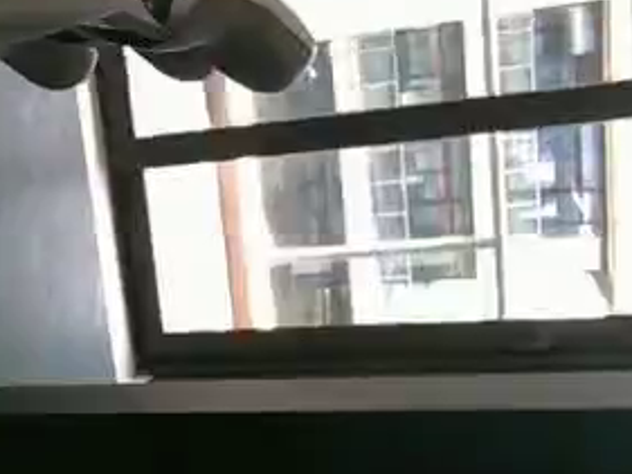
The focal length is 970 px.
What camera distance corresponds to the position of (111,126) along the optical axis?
7.794 feet

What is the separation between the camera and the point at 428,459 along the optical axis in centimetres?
26.9

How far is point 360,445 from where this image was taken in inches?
10.69

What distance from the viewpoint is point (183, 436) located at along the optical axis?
0.917 feet

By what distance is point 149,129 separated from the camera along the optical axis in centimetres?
239.8
